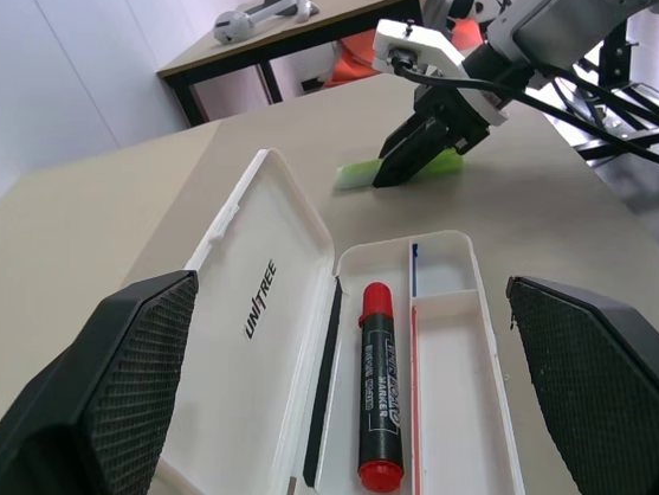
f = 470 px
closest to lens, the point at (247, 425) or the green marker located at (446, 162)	the point at (247, 425)
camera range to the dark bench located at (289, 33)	130 cm
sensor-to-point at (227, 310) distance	20 cm
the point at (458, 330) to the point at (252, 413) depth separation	4 cm
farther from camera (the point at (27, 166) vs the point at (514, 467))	the point at (27, 166)
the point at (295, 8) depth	142 cm
